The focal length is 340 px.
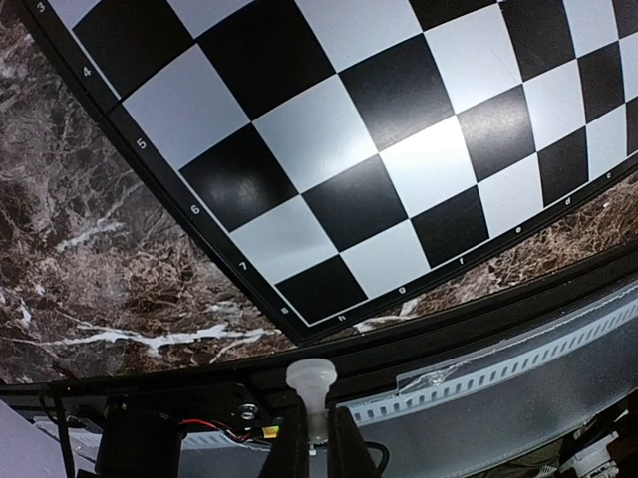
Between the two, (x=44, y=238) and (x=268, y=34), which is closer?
(x=268, y=34)

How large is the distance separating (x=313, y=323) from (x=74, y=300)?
139 mm

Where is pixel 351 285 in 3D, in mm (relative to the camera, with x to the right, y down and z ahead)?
(18, 20, 150)

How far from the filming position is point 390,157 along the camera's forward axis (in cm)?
11.6

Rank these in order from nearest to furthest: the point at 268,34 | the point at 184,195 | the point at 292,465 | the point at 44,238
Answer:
1. the point at 292,465
2. the point at 268,34
3. the point at 184,195
4. the point at 44,238

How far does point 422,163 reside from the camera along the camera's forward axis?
118mm

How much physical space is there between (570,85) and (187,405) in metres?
0.299

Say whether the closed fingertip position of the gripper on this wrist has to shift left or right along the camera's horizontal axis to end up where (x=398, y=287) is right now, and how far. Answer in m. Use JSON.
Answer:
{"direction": "right", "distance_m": 0.038}

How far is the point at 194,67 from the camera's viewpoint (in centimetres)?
9.3

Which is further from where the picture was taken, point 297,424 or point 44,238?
point 44,238

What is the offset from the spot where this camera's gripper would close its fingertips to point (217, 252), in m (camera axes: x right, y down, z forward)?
(-0.039, -0.049, 0.041)

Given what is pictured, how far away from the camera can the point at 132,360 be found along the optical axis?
7.80 inches

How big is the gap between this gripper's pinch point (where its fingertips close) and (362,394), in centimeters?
16.8

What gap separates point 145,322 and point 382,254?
13.6 centimetres

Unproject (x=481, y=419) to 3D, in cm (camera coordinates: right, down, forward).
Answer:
(18.6, 19.5, 30.5)

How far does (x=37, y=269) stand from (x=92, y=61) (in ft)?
0.421

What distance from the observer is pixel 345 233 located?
13.3 cm

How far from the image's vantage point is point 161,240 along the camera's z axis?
147 mm

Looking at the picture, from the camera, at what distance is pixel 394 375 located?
226 millimetres

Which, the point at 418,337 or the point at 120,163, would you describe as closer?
the point at 120,163

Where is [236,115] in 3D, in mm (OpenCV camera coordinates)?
(-24, -40, 103)

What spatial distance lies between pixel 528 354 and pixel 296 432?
24.8 cm

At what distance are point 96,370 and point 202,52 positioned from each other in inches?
9.03

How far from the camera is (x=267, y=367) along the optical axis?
0.209 metres

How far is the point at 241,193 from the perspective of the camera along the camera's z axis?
0.120 meters

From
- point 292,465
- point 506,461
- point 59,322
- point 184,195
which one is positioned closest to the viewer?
point 292,465

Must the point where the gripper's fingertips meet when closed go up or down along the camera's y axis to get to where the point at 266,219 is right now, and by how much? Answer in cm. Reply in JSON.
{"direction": "up", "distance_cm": 6.2}
